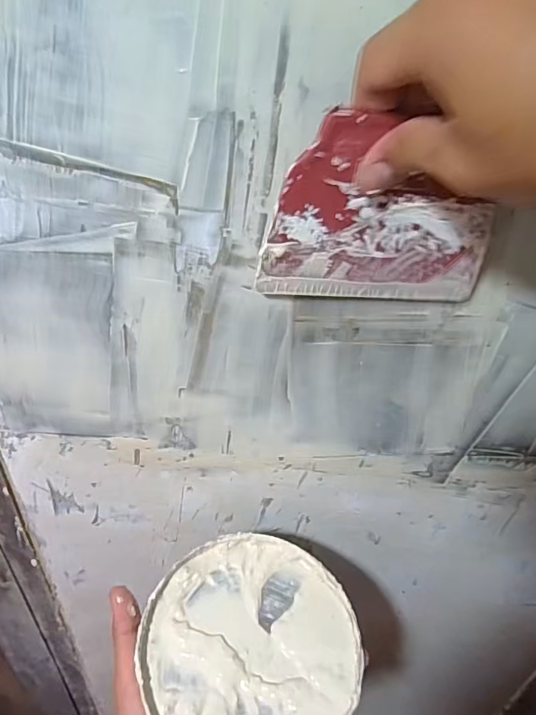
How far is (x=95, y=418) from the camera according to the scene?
35.8 cm

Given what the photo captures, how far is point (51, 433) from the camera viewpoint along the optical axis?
0.366m

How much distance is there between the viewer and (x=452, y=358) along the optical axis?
32.9 centimetres

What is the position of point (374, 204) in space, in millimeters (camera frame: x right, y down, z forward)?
(53, -77, 245)

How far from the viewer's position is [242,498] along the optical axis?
1.346ft

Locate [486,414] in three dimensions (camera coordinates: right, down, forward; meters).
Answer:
(0.162, 0.043, 0.358)

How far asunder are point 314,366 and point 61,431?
0.678ft

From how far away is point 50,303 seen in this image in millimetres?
302

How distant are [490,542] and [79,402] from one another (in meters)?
0.387

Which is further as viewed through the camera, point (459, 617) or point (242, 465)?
point (459, 617)

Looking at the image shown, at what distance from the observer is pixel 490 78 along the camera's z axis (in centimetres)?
15.2

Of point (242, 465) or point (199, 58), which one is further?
point (242, 465)

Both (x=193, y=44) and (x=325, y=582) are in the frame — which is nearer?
(x=193, y=44)

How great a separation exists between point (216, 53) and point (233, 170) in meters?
0.053

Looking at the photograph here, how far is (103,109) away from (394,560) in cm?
44.0

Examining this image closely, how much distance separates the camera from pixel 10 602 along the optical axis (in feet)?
1.682

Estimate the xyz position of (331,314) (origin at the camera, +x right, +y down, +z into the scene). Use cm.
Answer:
(4.1, -2.7, 31.1)

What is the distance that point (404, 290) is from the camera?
0.288 meters

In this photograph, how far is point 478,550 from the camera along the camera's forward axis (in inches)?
17.65

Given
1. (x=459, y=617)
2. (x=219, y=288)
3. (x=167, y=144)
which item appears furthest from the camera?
(x=459, y=617)

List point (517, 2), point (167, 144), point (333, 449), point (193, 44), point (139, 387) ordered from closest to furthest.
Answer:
point (517, 2)
point (193, 44)
point (167, 144)
point (139, 387)
point (333, 449)

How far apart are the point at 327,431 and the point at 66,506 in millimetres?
246

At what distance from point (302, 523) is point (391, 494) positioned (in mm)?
85
